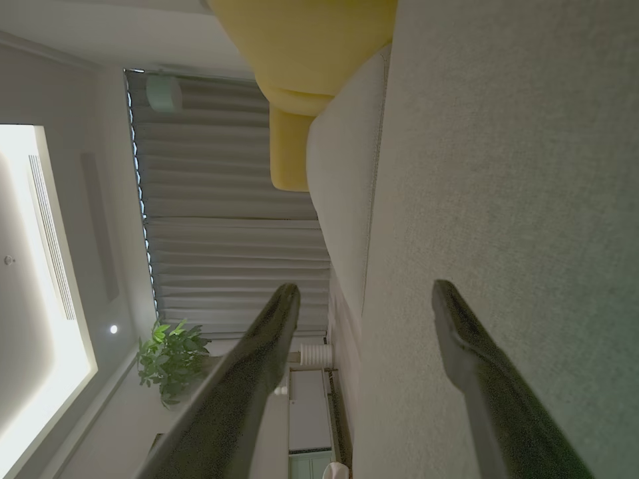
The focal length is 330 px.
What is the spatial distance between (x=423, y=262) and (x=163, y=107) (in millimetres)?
3343

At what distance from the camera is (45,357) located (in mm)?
2859

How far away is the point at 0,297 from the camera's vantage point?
251.6cm

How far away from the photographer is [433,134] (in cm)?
22.5

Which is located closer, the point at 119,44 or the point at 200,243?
the point at 119,44

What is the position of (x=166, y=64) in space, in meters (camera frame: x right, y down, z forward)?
(-1.252, -1.440, 2.958)

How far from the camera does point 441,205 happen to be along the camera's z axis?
8.12 inches

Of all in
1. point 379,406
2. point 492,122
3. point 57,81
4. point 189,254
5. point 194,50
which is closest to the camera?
point 492,122

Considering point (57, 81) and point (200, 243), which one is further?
point (200, 243)

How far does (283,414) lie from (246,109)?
3.044m

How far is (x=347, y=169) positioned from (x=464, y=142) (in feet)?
1.756

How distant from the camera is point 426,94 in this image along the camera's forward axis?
0.796ft

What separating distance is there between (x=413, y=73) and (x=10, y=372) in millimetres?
3438

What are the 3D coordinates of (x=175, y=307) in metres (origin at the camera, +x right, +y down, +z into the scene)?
(-1.711, 0.817, 4.105)

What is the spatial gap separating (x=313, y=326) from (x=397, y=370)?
161.13 inches

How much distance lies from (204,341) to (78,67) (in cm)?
271.1

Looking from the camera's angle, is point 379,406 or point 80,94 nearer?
point 379,406

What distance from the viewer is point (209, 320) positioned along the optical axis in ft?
13.681

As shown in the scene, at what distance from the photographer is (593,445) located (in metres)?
0.094

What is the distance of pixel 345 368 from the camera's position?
276.3 centimetres

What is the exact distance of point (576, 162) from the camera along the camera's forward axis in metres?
0.108

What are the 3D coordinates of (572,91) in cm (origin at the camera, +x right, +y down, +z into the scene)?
(9.2, -5.5, 11.2)

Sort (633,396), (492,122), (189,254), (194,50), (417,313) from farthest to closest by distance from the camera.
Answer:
(189,254) > (194,50) > (417,313) > (492,122) > (633,396)
